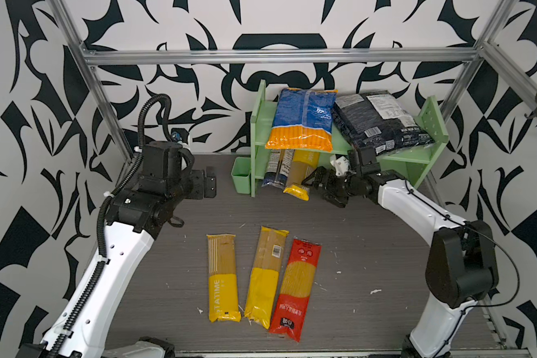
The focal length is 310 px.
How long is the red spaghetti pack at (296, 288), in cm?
28.1
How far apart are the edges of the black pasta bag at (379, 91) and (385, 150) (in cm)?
22.3
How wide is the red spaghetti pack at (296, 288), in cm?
8.8
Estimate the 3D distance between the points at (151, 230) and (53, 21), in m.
0.749
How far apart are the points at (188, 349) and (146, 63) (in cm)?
84.9
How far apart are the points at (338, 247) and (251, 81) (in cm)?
61.0
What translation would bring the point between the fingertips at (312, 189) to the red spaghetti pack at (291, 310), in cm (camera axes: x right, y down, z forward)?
-7.3, 32.2, -10.5
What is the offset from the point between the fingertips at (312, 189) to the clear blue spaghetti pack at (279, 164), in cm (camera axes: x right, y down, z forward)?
-9.4, -7.6, 6.0
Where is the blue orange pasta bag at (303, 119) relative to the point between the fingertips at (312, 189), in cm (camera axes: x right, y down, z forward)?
-3.6, -19.4, -6.8
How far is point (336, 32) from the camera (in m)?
0.921
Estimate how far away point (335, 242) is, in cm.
97.8
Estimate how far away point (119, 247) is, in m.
0.445
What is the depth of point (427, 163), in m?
0.839
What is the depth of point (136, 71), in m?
1.005
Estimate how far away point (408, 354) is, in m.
0.668
